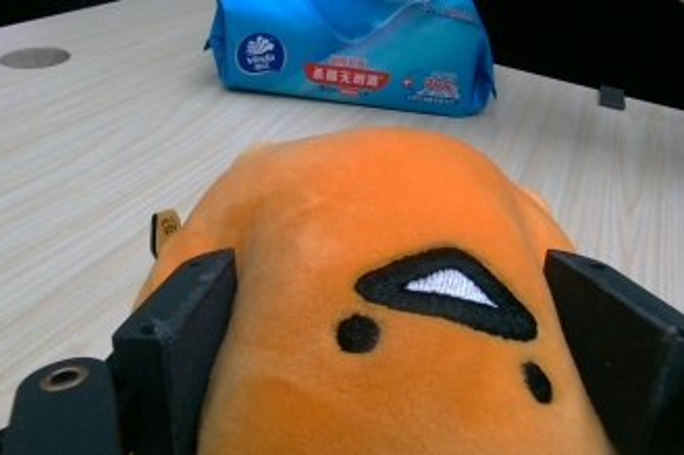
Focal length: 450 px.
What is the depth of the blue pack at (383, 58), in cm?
32.1
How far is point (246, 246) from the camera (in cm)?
9.1
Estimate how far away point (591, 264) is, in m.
0.088
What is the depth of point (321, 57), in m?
0.315
